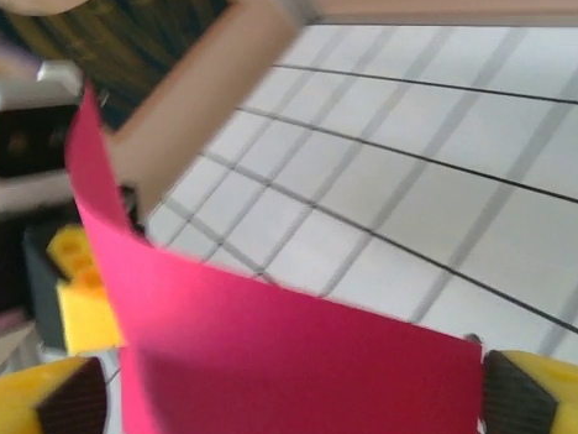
[request] Say how the jaws should travel, in their own frame, to arrive at the sheet at 297,378. In centimetres, please. Reply in plain English.
[reply] The TCP reaches the sheet at 297,378 after a tool-frame translation of 0.1 cm right, 0.3 cm up and 0.2 cm back.
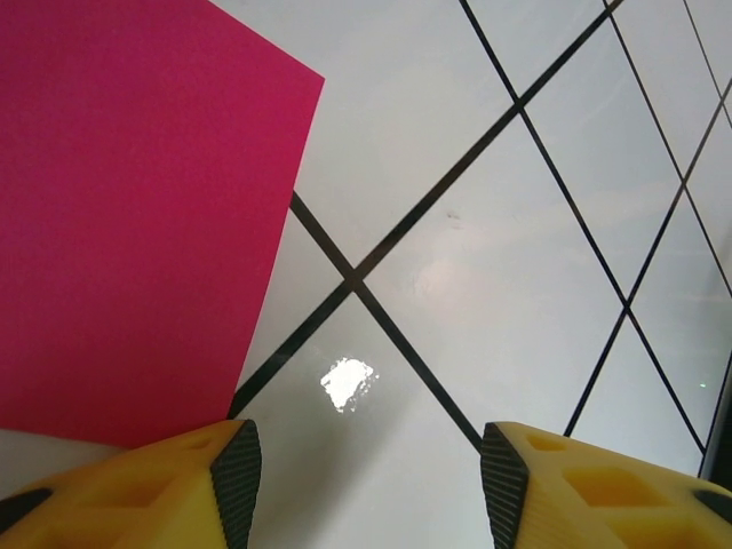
[request] Say how the jaws should travel, in their own frame, to arrive at the sheet at 138,206. In centimetres, please. Reply in plain English.
[reply] The TCP reaches the sheet at 138,206 after a tool-frame translation of 4.7 cm left, 4.5 cm up and 1.8 cm forward.
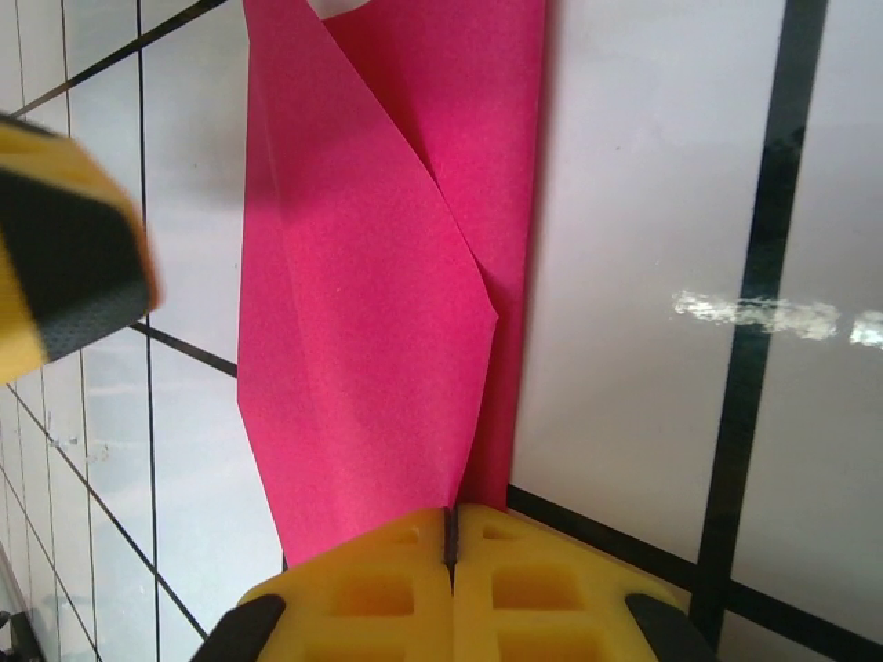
[request] Say how the jaws should travel, in their own frame, to arrive at the folded pink paper at 373,305. In centimetres, please. Reply in plain English.
[reply] The TCP reaches the folded pink paper at 373,305 after a tool-frame translation of 1.5 cm left, 3.2 cm up and 2.6 cm forward.
